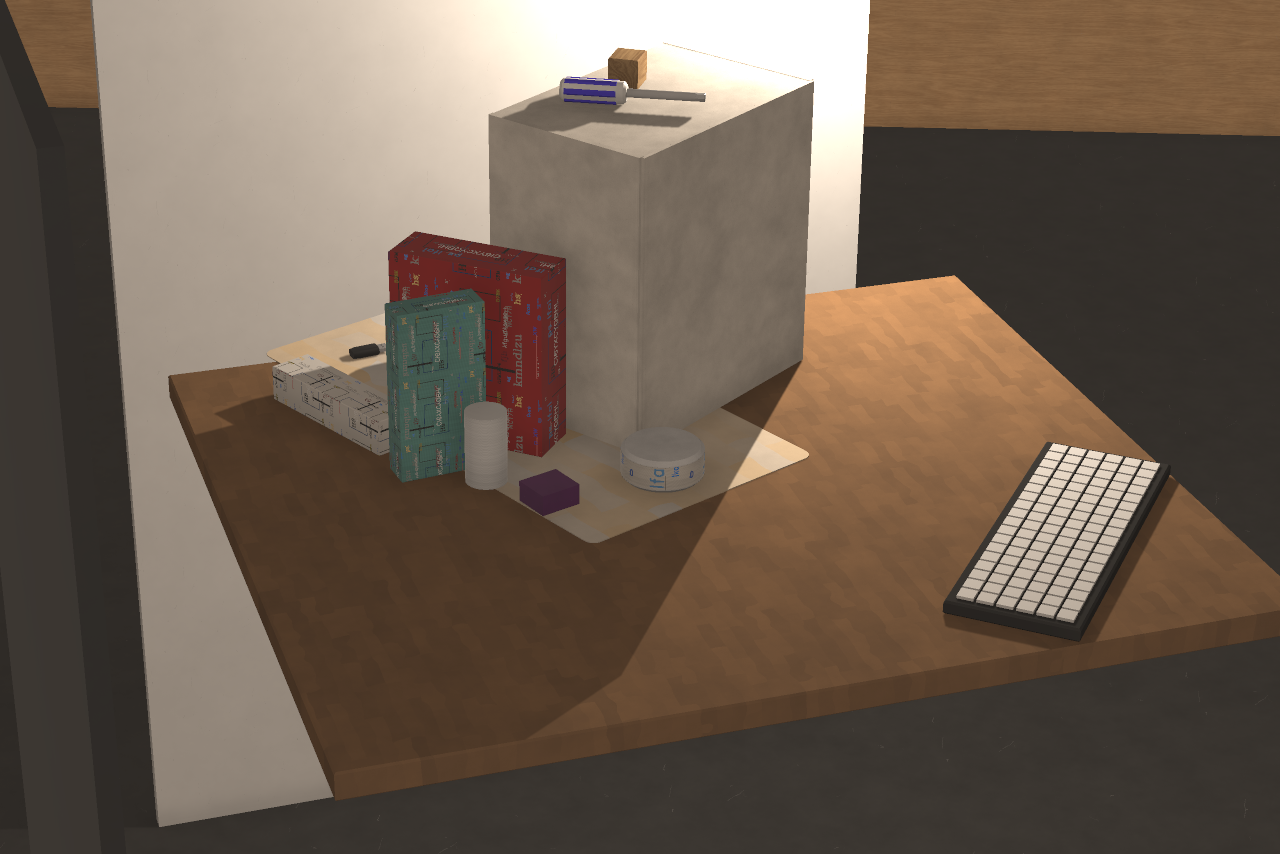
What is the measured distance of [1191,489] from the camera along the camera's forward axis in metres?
4.497

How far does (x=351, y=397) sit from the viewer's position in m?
2.860

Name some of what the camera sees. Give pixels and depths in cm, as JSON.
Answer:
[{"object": "block", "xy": [549, 492], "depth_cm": 271.2}]

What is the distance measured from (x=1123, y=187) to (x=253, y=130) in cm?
284.5

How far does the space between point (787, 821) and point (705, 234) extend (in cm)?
110.1

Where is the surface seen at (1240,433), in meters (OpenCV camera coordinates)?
(1.017, 0.011, 4.681)

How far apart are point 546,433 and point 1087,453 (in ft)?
1.813

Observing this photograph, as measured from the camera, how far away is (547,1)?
3.290 meters

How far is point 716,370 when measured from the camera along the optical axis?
2.908m

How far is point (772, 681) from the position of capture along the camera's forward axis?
244.7 cm

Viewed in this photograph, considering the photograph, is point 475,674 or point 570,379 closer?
point 475,674

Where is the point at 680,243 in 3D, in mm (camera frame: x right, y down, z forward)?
(41, -185, 2785)

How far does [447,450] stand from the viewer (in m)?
2.780

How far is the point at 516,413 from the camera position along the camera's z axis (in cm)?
281.6

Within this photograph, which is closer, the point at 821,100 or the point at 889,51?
the point at 821,100

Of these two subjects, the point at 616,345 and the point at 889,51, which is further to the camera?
the point at 889,51

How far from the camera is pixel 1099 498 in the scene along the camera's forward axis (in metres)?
2.729

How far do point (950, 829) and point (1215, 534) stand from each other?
1.037 metres
